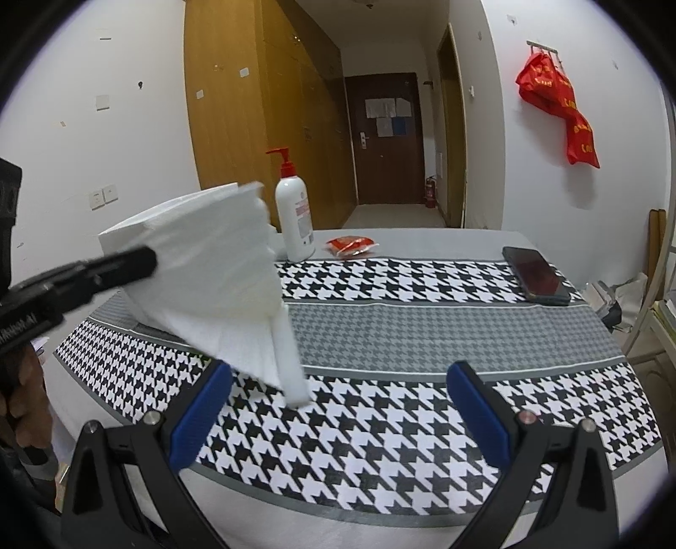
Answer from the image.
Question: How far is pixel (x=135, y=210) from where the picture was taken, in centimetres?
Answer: Maybe 103.1 centimetres.

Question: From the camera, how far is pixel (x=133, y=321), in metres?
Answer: Maybe 0.342 metres.

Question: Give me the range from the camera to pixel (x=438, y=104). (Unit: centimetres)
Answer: About 228.9 centimetres from the camera.

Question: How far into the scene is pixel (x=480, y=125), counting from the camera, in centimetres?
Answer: 119.4 centimetres from the camera.

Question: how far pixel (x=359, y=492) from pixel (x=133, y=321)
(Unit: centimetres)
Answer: My estimate is 43.1 centimetres.

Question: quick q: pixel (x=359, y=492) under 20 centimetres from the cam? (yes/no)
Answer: Yes

